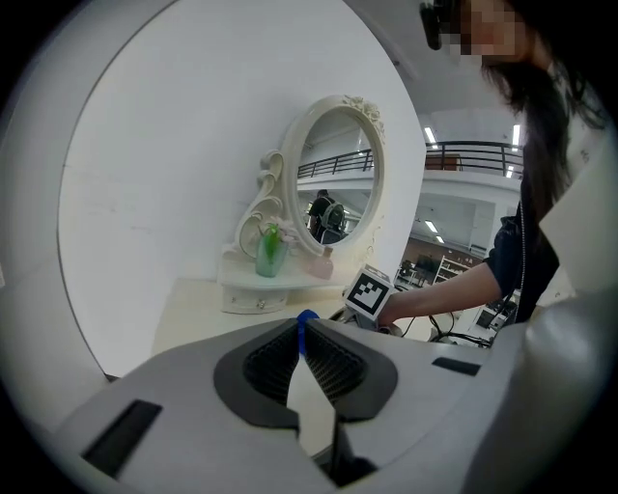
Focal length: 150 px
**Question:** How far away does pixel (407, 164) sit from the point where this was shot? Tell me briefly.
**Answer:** Approximately 74.8 centimetres.

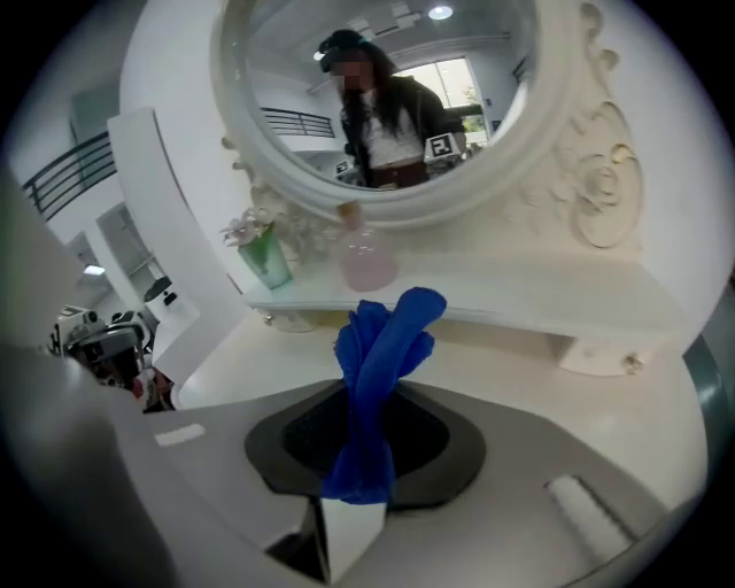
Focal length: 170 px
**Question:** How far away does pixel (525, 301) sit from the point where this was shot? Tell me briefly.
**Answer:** Approximately 12.9 centimetres.

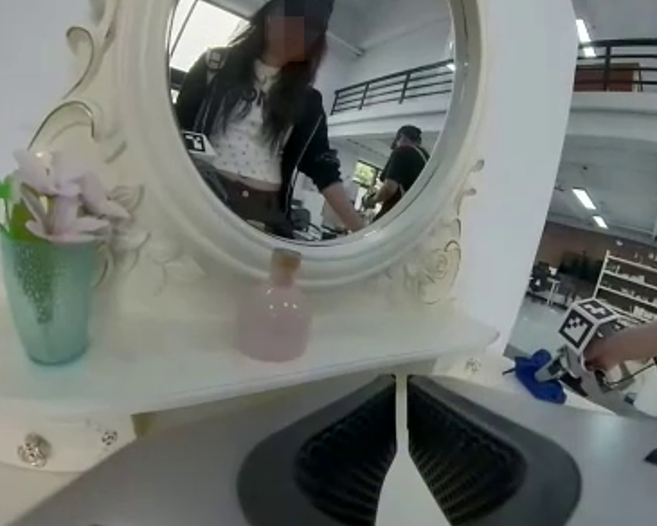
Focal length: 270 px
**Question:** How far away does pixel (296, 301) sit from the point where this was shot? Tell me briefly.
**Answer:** Approximately 28.5 centimetres.

